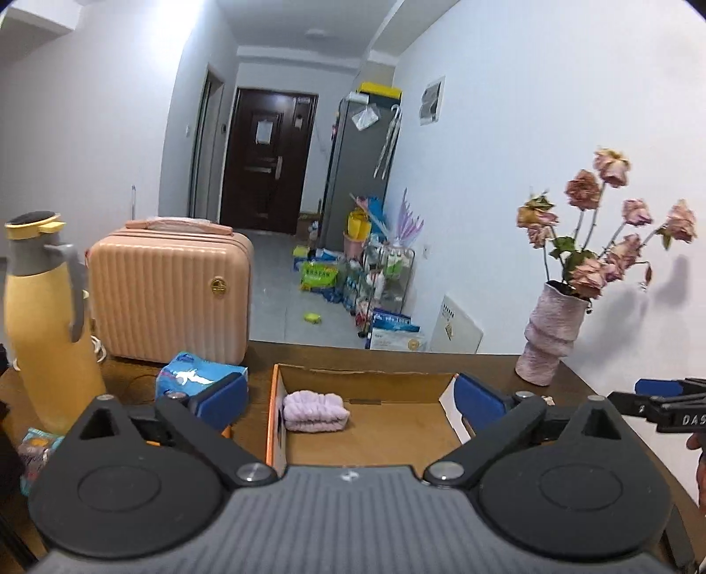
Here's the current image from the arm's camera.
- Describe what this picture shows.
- A dark two-armed gripper reaches over a brown table holding various household items, with a hallway leading to a dark door behind it.
- camera to the pink suitcase near <172, 292> distance pls
- The depth is 489 mm.
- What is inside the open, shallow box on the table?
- A fluffy, pale purple item is inside the box.
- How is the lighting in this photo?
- Bright indoor lighting
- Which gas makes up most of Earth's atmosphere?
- Nitrogen
- Determine the distance from the blue tissue pack near <194, 375> to the open cardboard box near <366, 375>.
- Estimated: 286 mm.
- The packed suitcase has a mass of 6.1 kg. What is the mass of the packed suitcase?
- 6.1 kg
- depth from camera for the open cardboard box near <366, 375>
- Depth: 557 mm.
- Is distance camera to the lilac fluffy headband near <316, 412> smaller than 200 mm?
- no
